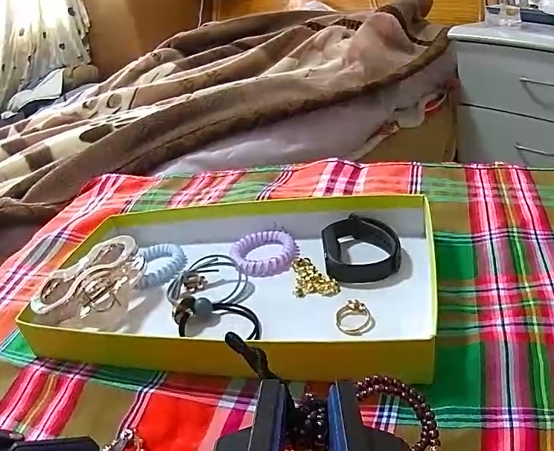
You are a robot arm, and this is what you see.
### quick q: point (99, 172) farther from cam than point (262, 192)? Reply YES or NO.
YES.

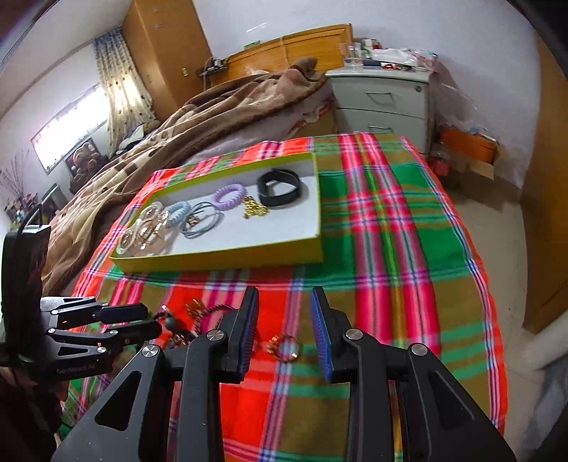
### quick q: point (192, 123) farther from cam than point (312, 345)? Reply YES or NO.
YES.

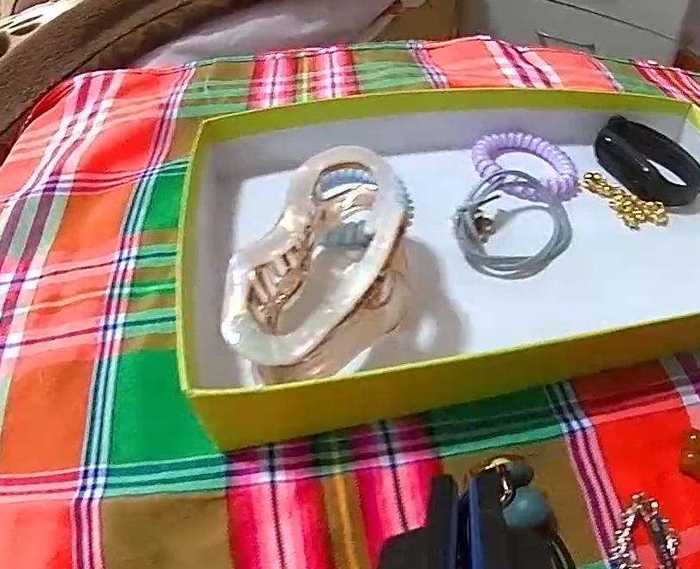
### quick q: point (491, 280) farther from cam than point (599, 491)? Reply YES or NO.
YES.

